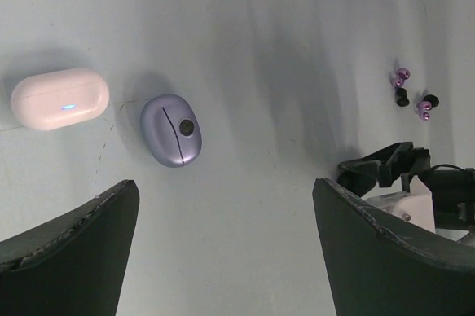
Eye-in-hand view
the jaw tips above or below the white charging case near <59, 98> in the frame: below
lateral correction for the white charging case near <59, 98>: left
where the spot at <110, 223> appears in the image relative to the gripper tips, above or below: below
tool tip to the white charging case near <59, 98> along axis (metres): 0.101
